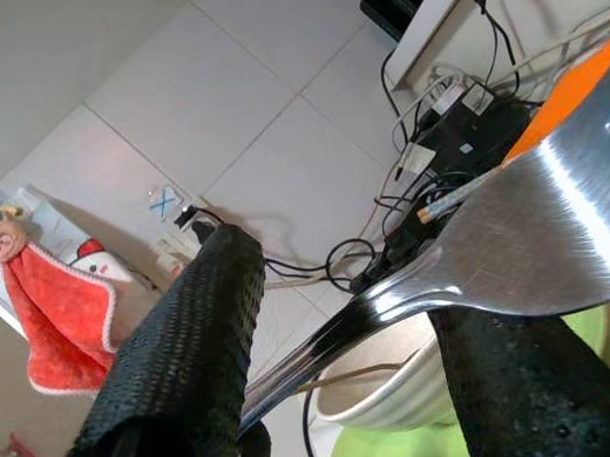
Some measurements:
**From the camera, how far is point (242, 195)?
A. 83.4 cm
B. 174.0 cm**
A. 83.4 cm

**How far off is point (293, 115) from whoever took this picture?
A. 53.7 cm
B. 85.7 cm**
B. 85.7 cm

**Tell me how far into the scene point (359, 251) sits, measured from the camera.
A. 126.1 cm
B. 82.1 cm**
B. 82.1 cm

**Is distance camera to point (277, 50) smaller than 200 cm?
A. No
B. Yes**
B. Yes

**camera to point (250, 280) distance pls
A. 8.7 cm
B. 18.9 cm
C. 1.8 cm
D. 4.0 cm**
A. 8.7 cm

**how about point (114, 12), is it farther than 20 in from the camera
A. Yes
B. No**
A. Yes

